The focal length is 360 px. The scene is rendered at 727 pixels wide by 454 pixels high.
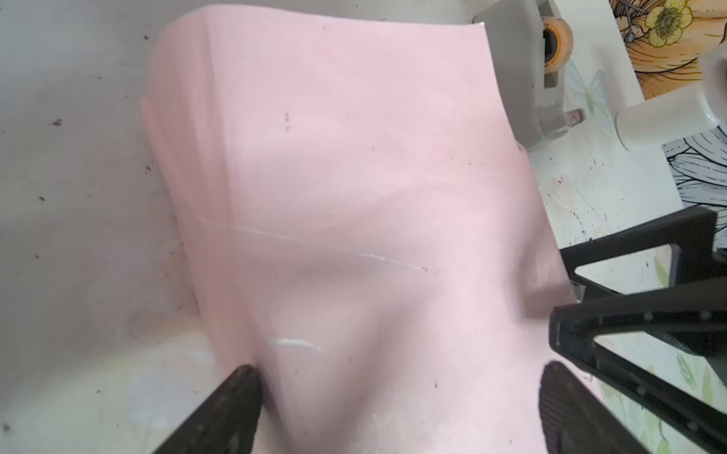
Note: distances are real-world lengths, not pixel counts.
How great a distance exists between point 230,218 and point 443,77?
99 millimetres

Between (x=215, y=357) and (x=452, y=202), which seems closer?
(x=452, y=202)

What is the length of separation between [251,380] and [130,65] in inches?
5.60

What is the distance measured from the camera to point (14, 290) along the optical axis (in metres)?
0.140

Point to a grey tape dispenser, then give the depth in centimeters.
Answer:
[524,65], 26.0 centimeters

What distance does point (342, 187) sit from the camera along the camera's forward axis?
0.116m

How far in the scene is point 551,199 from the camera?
30.4 centimetres

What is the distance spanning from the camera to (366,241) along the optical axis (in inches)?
4.65

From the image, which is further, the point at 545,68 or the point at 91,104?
the point at 545,68

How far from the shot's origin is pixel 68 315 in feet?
0.480

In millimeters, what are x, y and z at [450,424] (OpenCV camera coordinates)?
(29, 60, 124)

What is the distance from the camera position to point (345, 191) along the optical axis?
0.116 metres

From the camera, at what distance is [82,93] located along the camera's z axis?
15.5cm

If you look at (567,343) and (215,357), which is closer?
(567,343)

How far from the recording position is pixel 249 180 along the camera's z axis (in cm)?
10.4

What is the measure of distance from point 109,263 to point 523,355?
165mm

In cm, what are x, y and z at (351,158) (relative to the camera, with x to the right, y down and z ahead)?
(-0.4, -2.2, 11.8)

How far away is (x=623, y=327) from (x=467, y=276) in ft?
0.181
